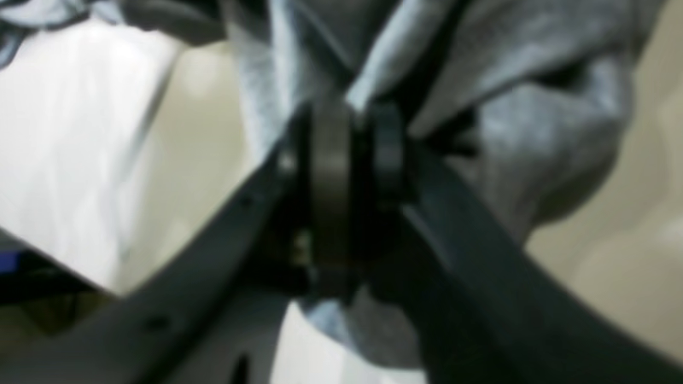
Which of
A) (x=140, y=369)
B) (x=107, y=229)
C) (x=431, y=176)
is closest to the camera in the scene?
(x=140, y=369)

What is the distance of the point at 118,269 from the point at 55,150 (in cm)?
13.6

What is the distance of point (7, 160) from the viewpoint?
459mm

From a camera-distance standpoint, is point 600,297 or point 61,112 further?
point 61,112

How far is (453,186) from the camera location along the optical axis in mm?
89

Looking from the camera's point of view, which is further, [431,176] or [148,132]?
[148,132]

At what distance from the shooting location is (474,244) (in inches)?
2.86

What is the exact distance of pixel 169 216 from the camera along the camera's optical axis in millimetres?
252

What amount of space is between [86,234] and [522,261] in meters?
0.327

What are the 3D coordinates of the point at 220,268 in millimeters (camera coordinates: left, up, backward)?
(17, -11, -69)

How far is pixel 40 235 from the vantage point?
391mm

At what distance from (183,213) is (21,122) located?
29.0cm

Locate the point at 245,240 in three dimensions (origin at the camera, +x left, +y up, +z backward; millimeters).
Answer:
(15, -8, -75)

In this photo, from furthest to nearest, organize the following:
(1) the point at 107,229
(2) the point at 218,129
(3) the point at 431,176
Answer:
(1) the point at 107,229 → (2) the point at 218,129 → (3) the point at 431,176

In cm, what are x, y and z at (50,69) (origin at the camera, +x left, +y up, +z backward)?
(23.2, 9.8, -37.1)

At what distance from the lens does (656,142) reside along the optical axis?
0.365 ft

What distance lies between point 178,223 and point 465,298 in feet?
0.680

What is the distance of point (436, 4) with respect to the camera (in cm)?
11.0

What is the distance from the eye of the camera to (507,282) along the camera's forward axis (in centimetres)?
6.5

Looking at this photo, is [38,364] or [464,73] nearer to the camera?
[38,364]

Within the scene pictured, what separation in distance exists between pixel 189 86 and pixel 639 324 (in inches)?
8.26

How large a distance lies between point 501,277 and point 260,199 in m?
0.044

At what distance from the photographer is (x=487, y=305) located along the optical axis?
0.201 feet
